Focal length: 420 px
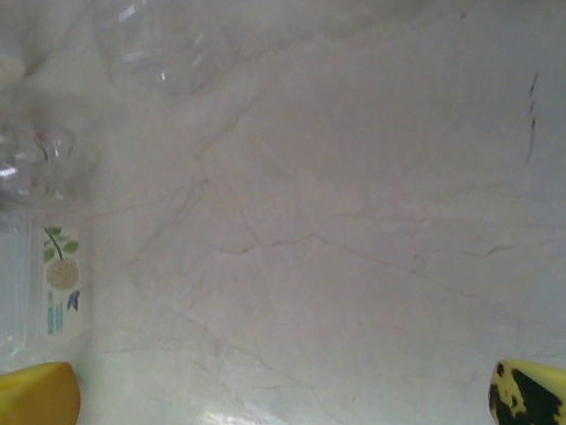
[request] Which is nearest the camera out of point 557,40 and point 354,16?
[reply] Point 557,40, I think.
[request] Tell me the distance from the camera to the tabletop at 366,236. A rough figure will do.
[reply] I'd estimate 9 in.
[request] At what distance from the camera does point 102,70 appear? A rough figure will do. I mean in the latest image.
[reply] Depth: 13 in.
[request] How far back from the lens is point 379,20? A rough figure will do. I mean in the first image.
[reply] It's about 9 in away.
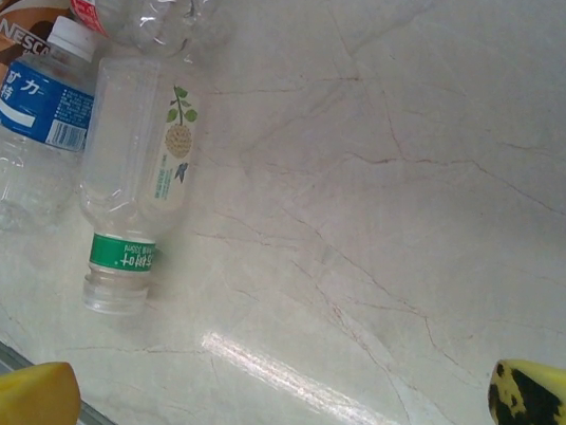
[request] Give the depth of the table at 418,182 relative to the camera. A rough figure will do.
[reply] Its depth is about 9 in.
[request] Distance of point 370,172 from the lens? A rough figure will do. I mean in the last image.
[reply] Around 10 in.
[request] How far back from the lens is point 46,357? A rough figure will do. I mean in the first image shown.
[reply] That's 10 in.
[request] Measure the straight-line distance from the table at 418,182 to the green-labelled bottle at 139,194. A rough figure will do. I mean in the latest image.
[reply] Just about 6 in.
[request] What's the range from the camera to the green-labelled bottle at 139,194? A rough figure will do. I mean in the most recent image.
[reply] The camera is 10 in from the green-labelled bottle at 139,194.
